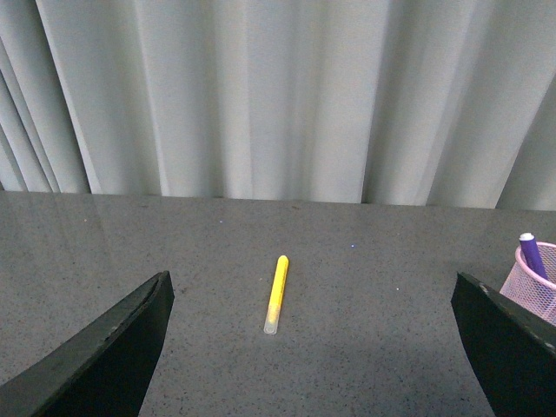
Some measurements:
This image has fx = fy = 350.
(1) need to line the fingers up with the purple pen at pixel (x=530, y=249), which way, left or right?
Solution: right
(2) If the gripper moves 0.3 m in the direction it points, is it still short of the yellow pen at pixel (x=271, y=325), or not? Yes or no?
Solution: no
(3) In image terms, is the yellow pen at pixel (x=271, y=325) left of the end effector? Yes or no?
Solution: yes
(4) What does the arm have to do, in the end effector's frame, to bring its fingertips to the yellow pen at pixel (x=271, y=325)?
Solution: 1.7 cm left, 25.1 cm down and 21.2 cm forward
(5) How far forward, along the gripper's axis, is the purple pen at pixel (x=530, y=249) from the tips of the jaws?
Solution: 24.6 cm
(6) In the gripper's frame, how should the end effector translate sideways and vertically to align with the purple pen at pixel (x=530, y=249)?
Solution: 28.4 cm right and 16.7 cm down
